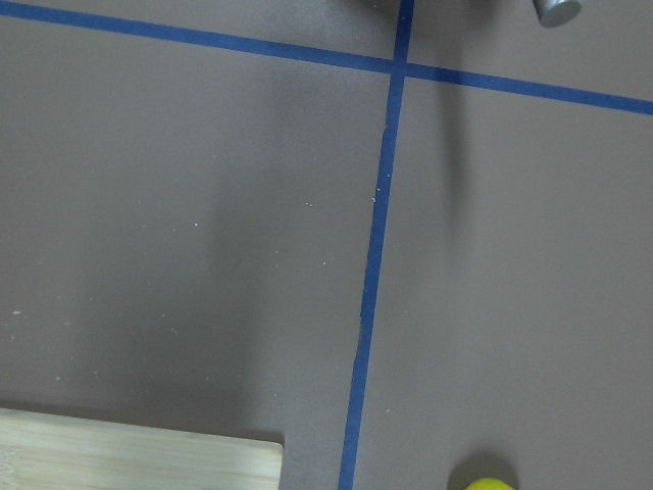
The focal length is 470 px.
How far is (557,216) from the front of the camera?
0.336 metres

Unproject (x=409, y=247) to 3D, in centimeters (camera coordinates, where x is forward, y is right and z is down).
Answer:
(32.9, 5.7, 0.3)

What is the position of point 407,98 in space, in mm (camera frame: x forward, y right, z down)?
(332, 56, -102)

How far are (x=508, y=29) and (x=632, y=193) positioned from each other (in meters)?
0.148

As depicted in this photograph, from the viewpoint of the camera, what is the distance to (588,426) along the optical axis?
332 millimetres

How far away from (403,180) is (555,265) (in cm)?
12.4

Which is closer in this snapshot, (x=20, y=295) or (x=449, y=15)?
(x=20, y=295)

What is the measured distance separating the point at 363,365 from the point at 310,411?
47mm

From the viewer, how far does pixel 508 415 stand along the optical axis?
0.328m

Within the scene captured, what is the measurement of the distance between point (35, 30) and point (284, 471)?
1.125 ft

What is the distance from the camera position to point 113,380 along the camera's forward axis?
1.029ft

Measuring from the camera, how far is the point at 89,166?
31.8cm

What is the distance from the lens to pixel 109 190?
31.8 cm

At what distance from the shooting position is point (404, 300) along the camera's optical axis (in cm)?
32.7

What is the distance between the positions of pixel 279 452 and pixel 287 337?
0.242 ft

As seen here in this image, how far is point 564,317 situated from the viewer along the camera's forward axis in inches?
13.13

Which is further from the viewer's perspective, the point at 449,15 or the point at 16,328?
the point at 449,15

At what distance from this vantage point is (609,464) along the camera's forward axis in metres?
0.331

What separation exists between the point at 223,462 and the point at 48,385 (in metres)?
0.127

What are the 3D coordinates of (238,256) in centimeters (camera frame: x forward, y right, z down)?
(32.2, -6.1, 0.9)
